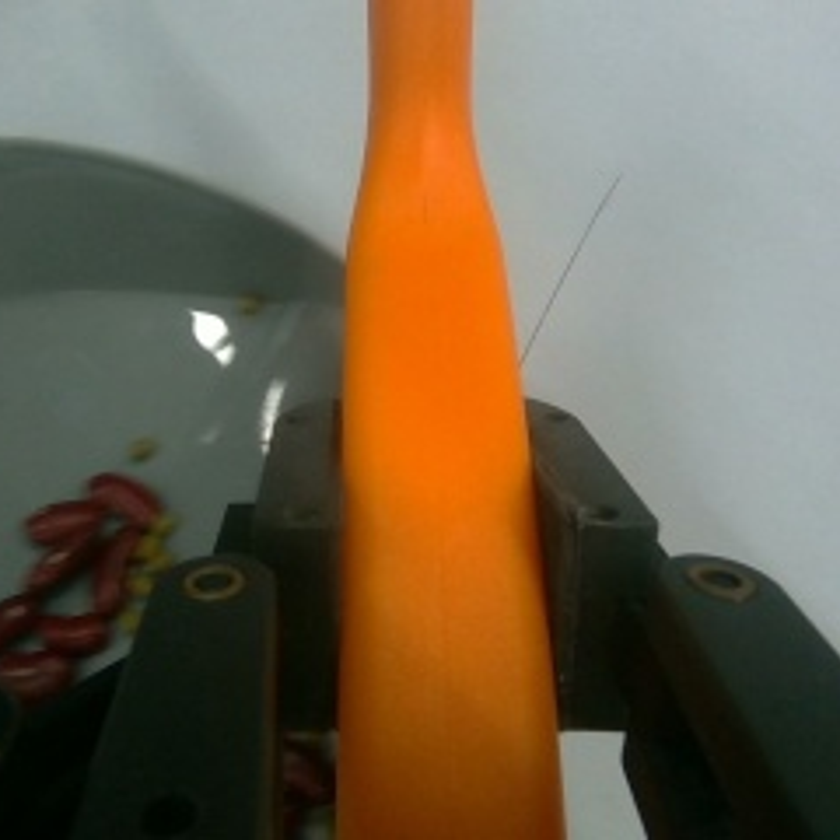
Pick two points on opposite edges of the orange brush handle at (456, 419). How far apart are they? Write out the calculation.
Real size ≈ 2.1 cm
Opposite edges: (344, 419), (523, 419)
Apparent size = 523 - 344 = 179 px
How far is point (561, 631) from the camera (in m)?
0.078
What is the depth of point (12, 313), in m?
0.179
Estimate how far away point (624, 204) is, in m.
0.190
